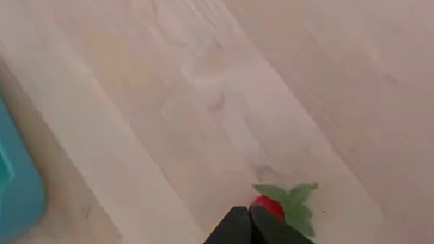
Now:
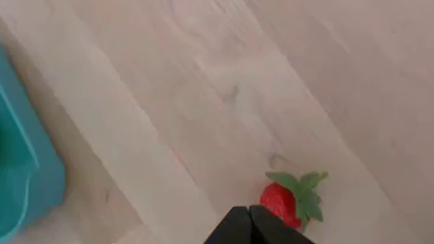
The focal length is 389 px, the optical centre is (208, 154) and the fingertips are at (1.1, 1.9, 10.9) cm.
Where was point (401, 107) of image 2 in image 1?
[392, 115]
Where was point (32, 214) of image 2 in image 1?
[6, 231]
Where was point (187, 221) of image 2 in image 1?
[171, 238]
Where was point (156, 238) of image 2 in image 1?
out of view
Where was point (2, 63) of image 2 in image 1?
out of view
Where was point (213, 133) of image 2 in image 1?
[198, 145]
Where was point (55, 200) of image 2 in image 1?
[33, 218]
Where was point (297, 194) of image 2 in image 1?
[286, 207]
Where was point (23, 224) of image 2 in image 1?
out of view
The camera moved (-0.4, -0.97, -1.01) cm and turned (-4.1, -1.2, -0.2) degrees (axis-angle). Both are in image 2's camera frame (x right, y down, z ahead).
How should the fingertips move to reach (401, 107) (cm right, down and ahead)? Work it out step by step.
Same point in image 1: (392, 115)
Lens distortion: small
With the camera's turn undone = (392, 115) rotated by (4.1, 1.2, 0.2) degrees = (404, 87)
Shift in y = 87 - 107 = -20 px
Pixels from centre = 87 - 154 = -67 px
Depth = (focal length * move down - pixels from centre * move ahead) / shift = (389 * (-0.97) - (-67) * (-1.01)) / (-20) = (-377.33 - 67.67) / (-20) = -445 / (-20) = 22.2 cm
Right of the camera = (x - centre x) * depth / focal length = (401 - 208) * 22.2 / 389 = 11.0 cm
Down from the camera = (y - centre y) * depth / focal length = (107 - 154) * 22.2 / 389 = -2.7 cm
From the fingertips = (right, down, depth) - fingertips = (11.0, -2.7, 22.2) - (1.1, 1.9, 10.9) = (9.9, -4.6, 11.3) cm
Between the fingers? no
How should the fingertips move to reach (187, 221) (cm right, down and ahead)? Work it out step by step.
Same point in image 1: (171, 238)
Lens distortion: small
With the camera's turn undone = (171, 238) rotated by (4.1, 1.2, 0.2) degrees = (179, 209)
Shift in y = 209 - 221 = -12 px
Pixels from centre = 209 - 154 = 55 px
Depth = (focal length * move down - pixels from centre * move ahead) / shift = (389 * (-0.97) - 55 * (-1.01)) / (-12) = (-377.33 - (-55.55)) / (-12) = -321.78 / (-12) = 26.8 cm
Right of the camera = (x - centre x) * depth / focal length = (187 - 208) * 26.8 / 389 = -1.4 cm
Down from the camera = (y - centre y) * depth / focal length = (221 - 154) * 26.8 / 389 = 4.6 cm
From the fingertips = (right, down, depth) - fingertips = (-1.4, 4.6, 26.8) - (1.1, 1.9, 10.9) = (-2.5, 2.7, 15.9) cm
Between the fingers? no
